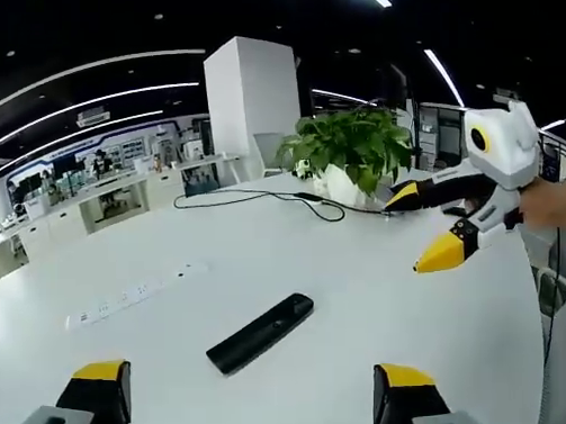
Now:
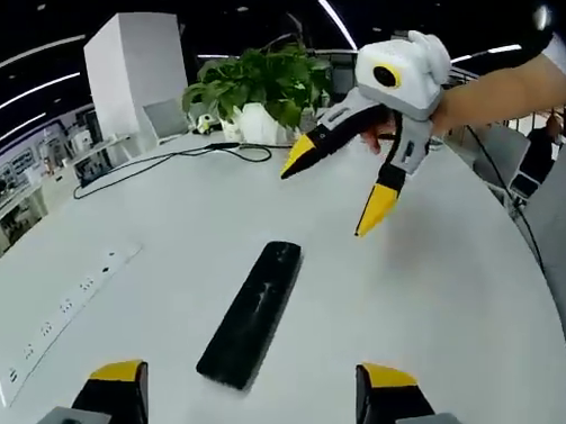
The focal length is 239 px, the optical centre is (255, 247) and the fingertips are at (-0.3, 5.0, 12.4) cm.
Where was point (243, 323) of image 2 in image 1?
[248, 340]
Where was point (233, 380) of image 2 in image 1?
[224, 367]
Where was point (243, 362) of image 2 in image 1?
[236, 360]
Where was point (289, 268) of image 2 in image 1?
[299, 315]
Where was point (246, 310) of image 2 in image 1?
[253, 333]
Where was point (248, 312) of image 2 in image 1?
[254, 334]
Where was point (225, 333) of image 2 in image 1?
[234, 340]
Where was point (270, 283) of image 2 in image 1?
[280, 321]
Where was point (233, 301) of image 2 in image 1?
[248, 324]
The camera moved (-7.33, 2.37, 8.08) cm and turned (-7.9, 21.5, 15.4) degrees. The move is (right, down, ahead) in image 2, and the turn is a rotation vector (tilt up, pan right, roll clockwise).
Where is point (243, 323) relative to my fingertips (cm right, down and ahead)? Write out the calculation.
Match in image 1: (248, 340)
Lens distortion: small
Without the rotation = (248, 340) rotated by (7.9, -21.5, -15.4) degrees = (178, 319)
Parallax in x = 178 - 243 = -65 px
Pixels from centre = 178 - 255 = -77 px
Depth = (focal length * move right - pixels from centre * move ahead) / parallax = (239 * (-7.33) - (-77) * 8.08) / (-65) = (-1751.87 - (-622.16)) / (-65) = -1129.71 / (-65) = 17.4 cm
Right of the camera ≈ -0.9 cm
Down from the camera ≈ 5.8 cm
Offset = (right, down, depth) - fingertips = (-0.9, 5.8, 17.4) - (-0.3, 5.0, 12.4) = (-0.6, 0.8, 5.0) cm
Between the fingers? no
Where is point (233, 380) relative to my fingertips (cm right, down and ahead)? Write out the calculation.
Match in image 1: (224, 367)
Lens distortion: significant, but it mostly cancels in the depth
Without the rotation = (224, 367) rotated by (7.9, -21.5, -15.4) degrees = (162, 354)
Parallax in x = 162 - 233 = -71 px
Pixels from centre = 162 - 255 = -93 px
Depth = (focal length * move right - pixels from centre * move ahead) / parallax = (239 * (-7.33) - (-93) * 8.08) / (-71) = (-1751.87 - (-751.44)) / (-71) = -1000.43 / (-71) = 14.1 cm
Right of the camera ≈ -1.5 cm
Down from the camera ≈ 8.9 cm
Offset = (right, down, depth) - fingertips = (-1.5, 8.9, 14.1) - (-0.3, 5.0, 12.4) = (-1.2, 3.9, 1.7) cm
Between the fingers? no
